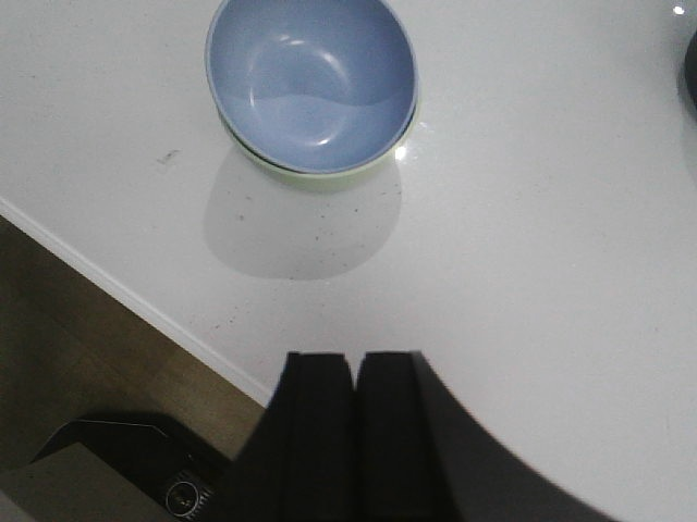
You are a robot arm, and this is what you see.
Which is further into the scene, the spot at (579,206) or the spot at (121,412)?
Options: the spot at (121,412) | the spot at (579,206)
the spot at (121,412)
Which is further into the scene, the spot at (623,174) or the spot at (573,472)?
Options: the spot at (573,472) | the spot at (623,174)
the spot at (623,174)
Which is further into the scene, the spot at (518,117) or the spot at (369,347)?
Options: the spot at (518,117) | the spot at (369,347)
the spot at (518,117)
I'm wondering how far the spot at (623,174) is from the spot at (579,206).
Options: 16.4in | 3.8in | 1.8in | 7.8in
1.8in
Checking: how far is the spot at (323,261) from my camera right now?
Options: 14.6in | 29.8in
14.6in
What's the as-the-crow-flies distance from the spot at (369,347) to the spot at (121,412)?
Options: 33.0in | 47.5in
33.0in
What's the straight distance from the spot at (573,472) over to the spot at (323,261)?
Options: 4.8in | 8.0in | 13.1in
8.0in
